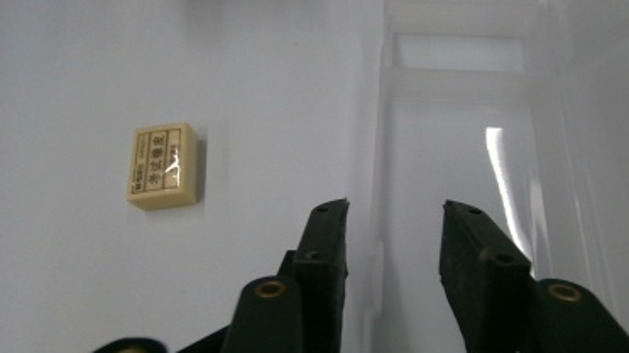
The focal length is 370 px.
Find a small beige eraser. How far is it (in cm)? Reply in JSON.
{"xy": [163, 166], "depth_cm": 14.4}
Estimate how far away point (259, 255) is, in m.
0.14
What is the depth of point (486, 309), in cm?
7.2
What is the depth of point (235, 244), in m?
0.14
